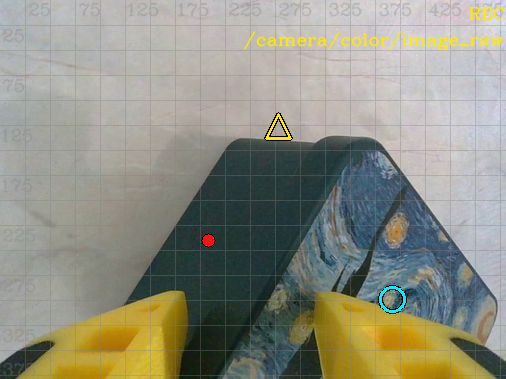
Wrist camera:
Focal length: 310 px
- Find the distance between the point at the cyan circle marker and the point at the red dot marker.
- 6.8 cm
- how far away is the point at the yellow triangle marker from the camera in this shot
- 16.7 cm
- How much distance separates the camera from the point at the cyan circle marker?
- 10.7 cm
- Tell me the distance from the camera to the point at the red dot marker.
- 11.2 cm
